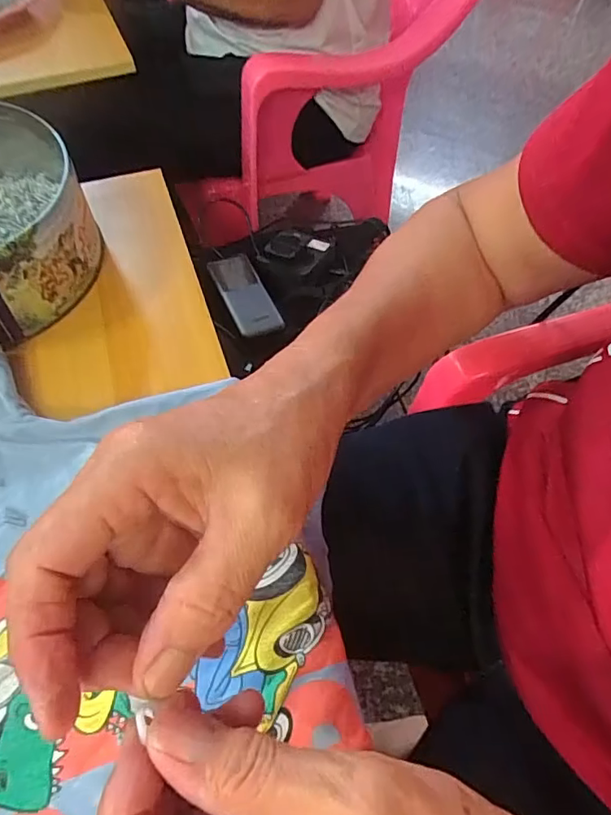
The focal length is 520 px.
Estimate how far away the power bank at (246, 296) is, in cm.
61.9
